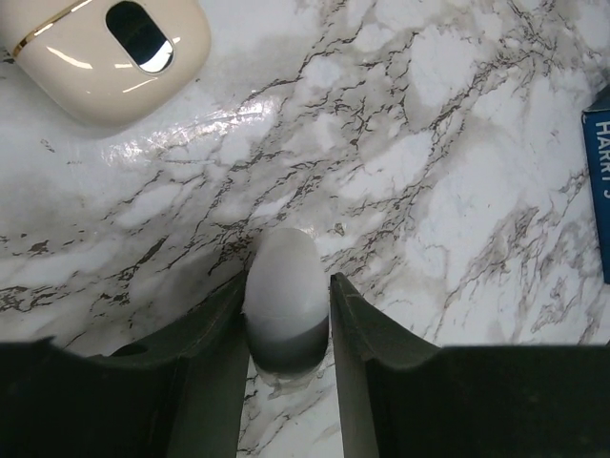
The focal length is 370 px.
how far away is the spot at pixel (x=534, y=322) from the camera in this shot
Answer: 0.308 m
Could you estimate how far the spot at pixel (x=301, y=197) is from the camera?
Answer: 0.166 m
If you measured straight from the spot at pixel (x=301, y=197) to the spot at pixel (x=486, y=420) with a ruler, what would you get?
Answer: 0.140 m
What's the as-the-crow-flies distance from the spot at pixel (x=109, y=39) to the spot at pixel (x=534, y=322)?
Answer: 0.344 m
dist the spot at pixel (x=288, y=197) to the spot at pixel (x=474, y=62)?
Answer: 0.165 m
